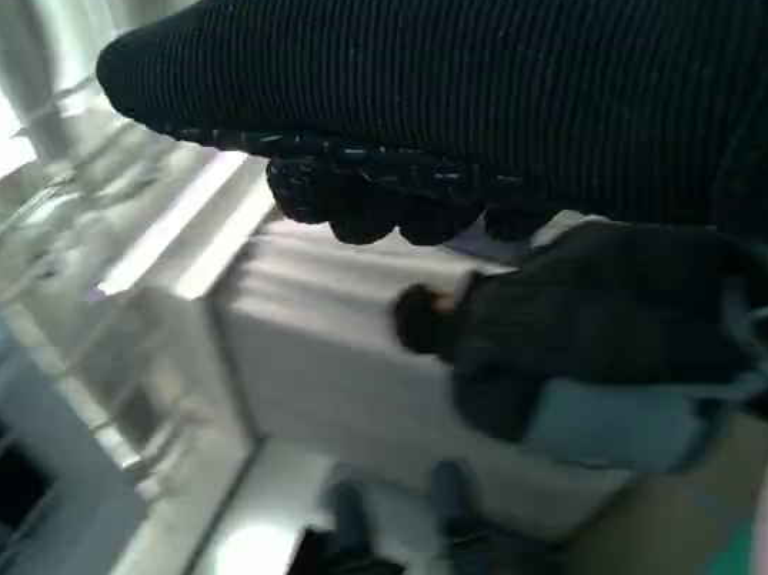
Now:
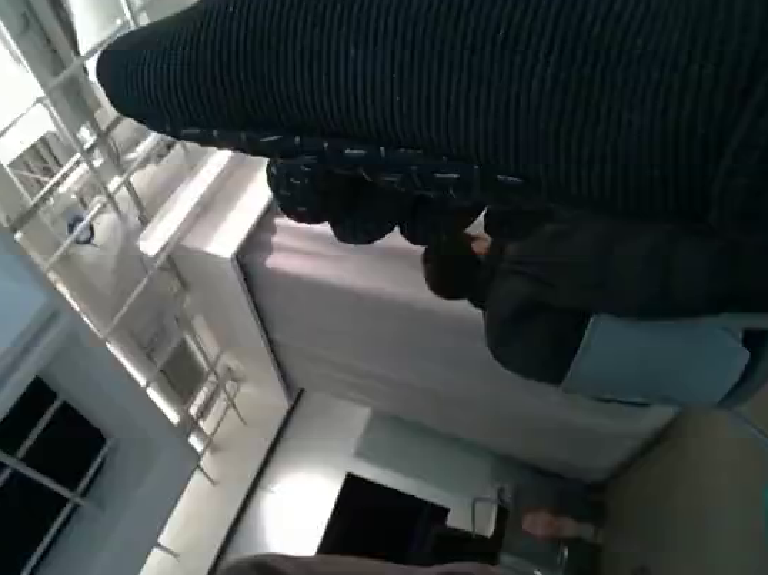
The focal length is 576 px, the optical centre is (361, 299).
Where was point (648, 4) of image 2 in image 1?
on the gripper
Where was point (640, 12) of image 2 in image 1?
on the gripper
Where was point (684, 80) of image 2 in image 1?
on the gripper
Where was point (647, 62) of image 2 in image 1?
on the gripper
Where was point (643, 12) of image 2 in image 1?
on the gripper
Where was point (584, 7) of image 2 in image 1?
on the gripper
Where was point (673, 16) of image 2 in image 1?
on the gripper
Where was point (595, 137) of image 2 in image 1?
on the gripper
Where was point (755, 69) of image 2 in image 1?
on the gripper
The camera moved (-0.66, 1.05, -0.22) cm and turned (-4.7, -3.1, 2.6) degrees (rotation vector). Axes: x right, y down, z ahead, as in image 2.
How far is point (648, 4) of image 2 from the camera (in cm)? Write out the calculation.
Same point in image 1: it moves with the camera, so can't triangulate
Depth by eye ≈ 5.6 cm
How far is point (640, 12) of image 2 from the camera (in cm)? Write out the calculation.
Same point in image 1: it moves with the camera, so can't triangulate
Depth by eye ≈ 5.7 cm
